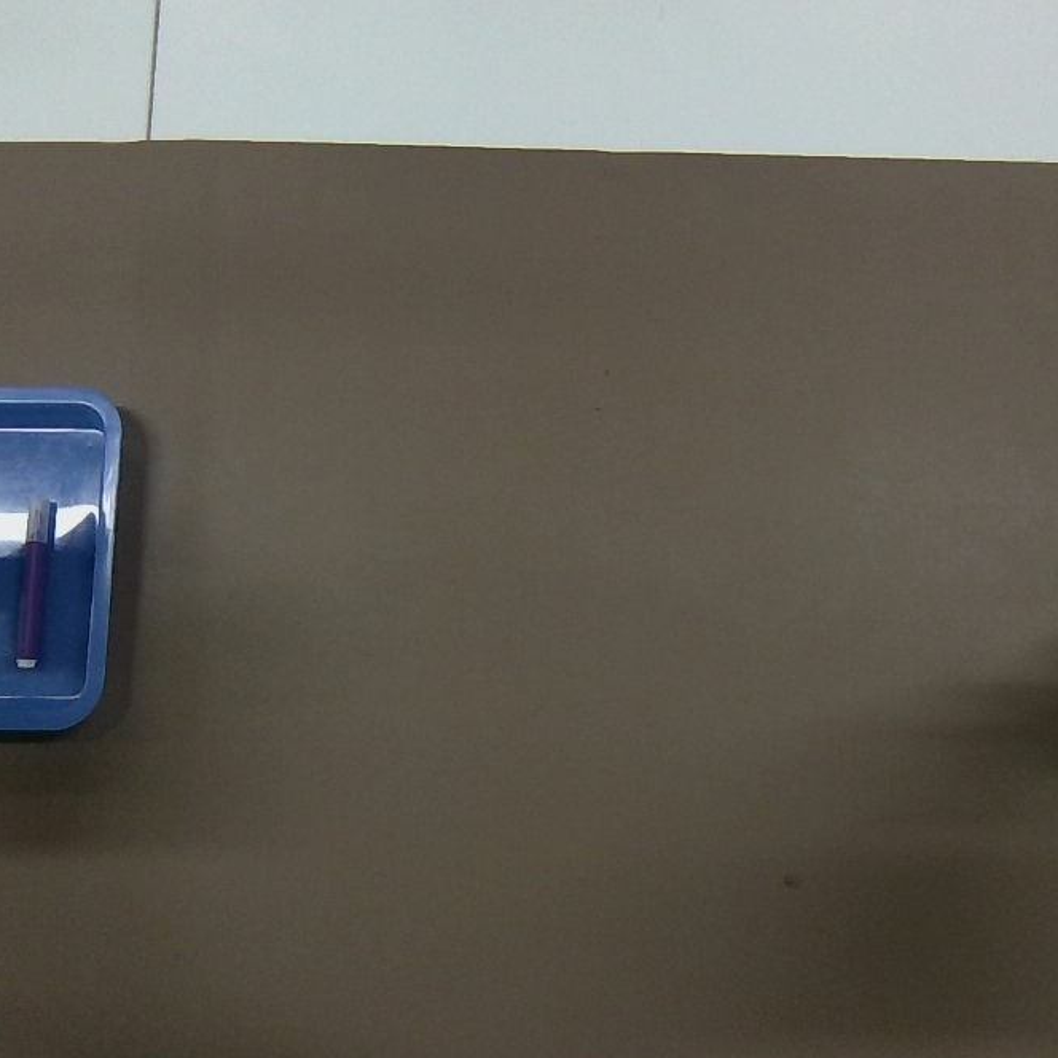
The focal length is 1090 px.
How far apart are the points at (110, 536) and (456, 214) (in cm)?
38.7
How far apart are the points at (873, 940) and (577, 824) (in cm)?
24.7
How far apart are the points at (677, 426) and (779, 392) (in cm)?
9.0
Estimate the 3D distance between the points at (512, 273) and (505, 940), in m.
0.544
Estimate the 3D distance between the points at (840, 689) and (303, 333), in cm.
52.9
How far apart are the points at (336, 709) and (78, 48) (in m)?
0.617
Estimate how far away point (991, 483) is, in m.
0.899
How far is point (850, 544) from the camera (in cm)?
88.9
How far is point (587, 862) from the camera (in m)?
0.852
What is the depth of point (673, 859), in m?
0.851
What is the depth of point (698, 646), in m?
0.878
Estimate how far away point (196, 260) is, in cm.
91.8
